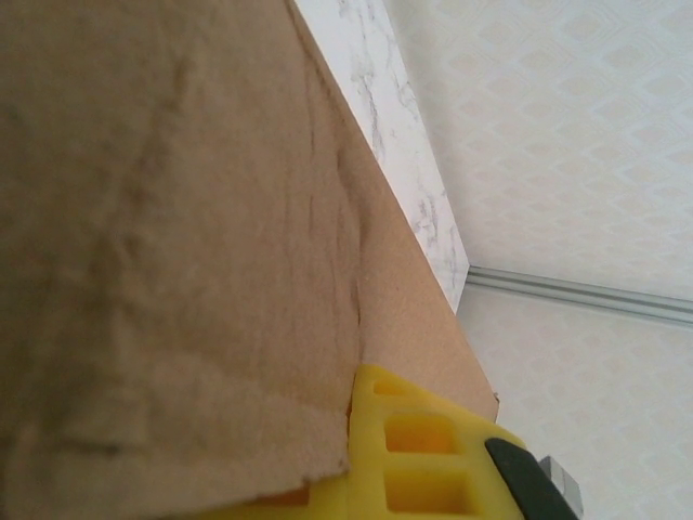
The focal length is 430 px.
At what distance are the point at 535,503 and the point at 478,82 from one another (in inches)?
18.47

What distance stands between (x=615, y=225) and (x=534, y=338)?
27.6 centimetres

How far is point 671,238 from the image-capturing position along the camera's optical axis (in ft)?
1.821

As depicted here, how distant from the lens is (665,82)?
37.0cm

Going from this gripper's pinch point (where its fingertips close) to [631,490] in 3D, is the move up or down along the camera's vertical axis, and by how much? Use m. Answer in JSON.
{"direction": "down", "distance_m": 0.314}

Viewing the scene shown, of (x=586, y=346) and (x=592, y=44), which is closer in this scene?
(x=592, y=44)

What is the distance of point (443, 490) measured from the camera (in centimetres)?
5.9

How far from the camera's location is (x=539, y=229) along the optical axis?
2.140 ft

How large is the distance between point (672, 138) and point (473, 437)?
0.490 meters

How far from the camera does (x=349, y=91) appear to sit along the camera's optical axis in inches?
13.72

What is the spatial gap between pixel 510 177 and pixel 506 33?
0.717ft

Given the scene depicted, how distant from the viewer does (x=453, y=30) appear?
40.6 cm

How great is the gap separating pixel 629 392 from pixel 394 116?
1.972 feet

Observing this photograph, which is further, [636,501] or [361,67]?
[636,501]

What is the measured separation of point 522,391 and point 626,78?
21.18 inches

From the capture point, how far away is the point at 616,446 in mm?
653

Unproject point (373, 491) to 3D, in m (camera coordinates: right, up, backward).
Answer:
(0.003, -0.029, -0.052)

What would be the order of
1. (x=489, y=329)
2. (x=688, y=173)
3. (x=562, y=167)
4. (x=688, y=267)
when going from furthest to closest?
1. (x=489, y=329)
2. (x=688, y=267)
3. (x=562, y=167)
4. (x=688, y=173)

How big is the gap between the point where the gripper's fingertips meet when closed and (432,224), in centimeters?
51.0

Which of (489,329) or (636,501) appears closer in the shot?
(636,501)

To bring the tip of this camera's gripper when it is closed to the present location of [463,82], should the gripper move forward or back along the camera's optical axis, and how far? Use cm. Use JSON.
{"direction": "forward", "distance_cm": 36.1}

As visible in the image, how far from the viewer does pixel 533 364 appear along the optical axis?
754mm

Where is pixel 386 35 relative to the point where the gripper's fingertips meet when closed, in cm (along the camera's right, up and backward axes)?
(3.7, 23.4, -29.2)

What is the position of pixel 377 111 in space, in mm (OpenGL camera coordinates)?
(30, 137, -396)

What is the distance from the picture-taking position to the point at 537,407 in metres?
0.719

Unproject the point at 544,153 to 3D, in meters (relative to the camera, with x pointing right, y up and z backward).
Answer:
(0.238, 0.125, -0.503)

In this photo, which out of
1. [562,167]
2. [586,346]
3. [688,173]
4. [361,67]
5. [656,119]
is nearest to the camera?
[361,67]
